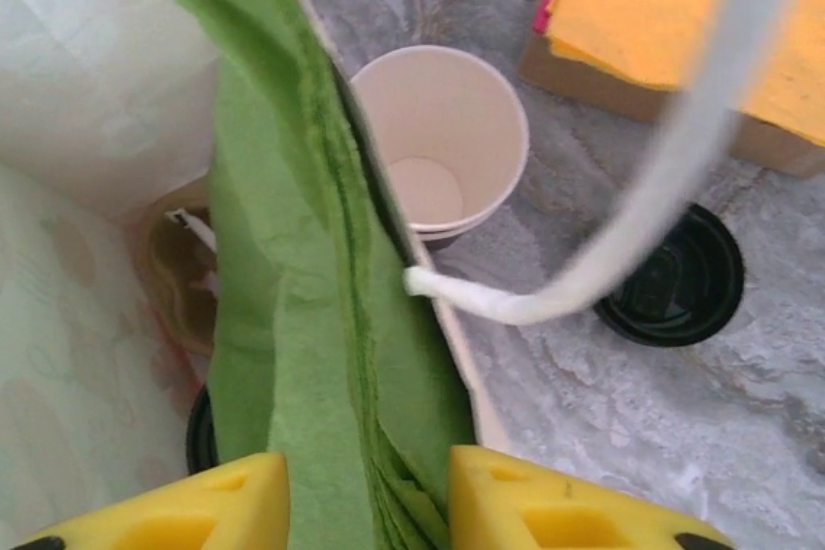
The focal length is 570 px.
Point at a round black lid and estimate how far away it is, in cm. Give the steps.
Pixel: (682, 296)
Edges: (637, 340), (733, 239)
Size in pixels = √((733 − 637)² + (340 − 239)²) = 139 px
Physical size ≈ 8.3 cm
Depth = focal length × physical size ÷ size in pixels = 570 × 8.3 ÷ 139 = 34.0 cm
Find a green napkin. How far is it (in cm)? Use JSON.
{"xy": [334, 373], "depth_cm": 16.2}
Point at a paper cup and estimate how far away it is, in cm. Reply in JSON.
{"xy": [445, 116], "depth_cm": 28.6}
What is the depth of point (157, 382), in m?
0.288
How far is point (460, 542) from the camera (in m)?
0.084
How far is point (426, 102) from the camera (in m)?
0.276
